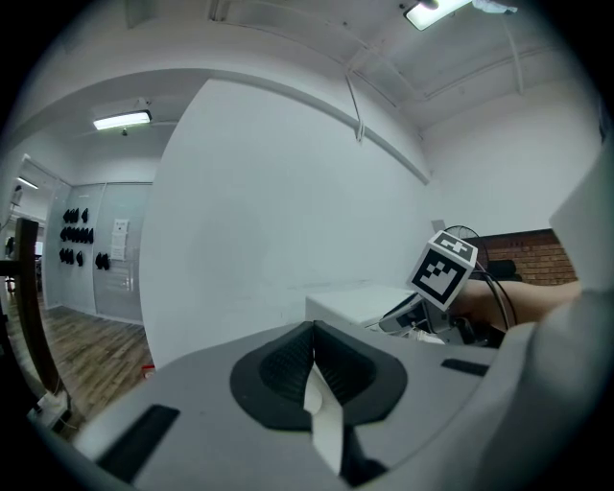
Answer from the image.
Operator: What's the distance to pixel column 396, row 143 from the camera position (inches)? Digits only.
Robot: 41.0
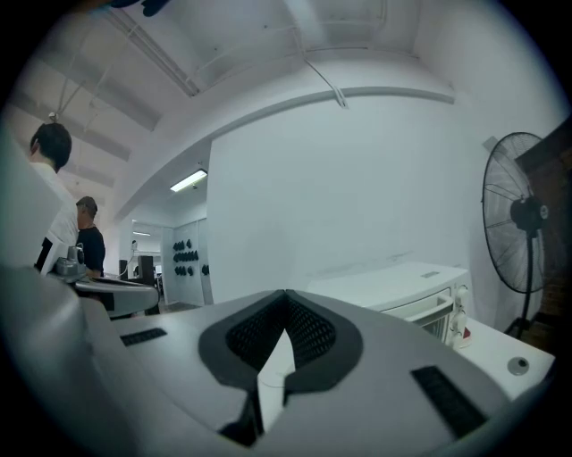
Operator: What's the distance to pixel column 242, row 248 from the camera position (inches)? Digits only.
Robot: 27.5
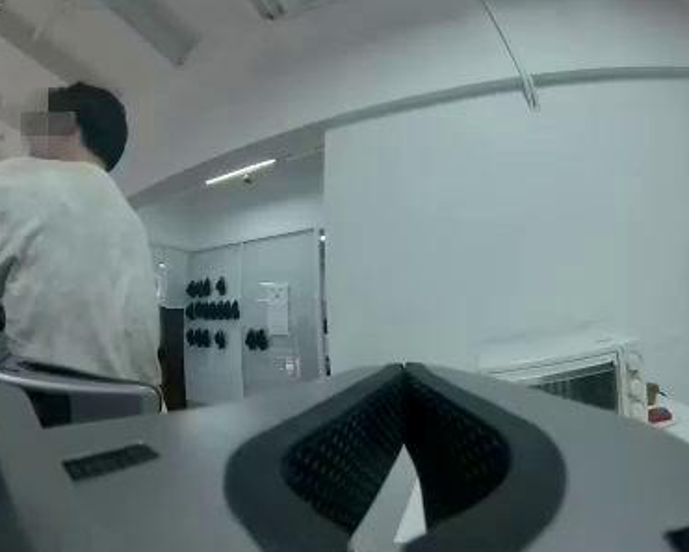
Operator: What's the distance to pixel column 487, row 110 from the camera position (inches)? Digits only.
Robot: 38.6
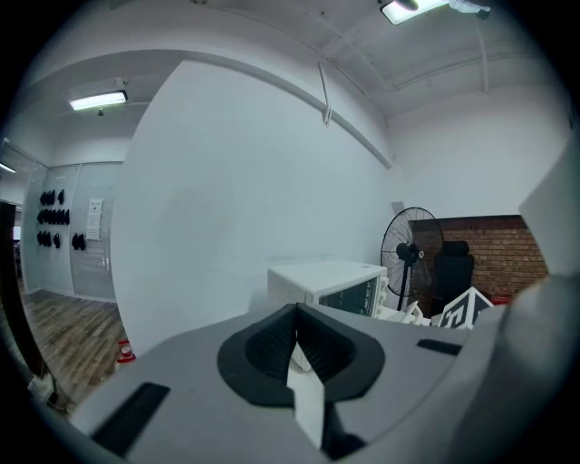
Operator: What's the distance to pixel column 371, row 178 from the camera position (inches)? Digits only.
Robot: 46.5
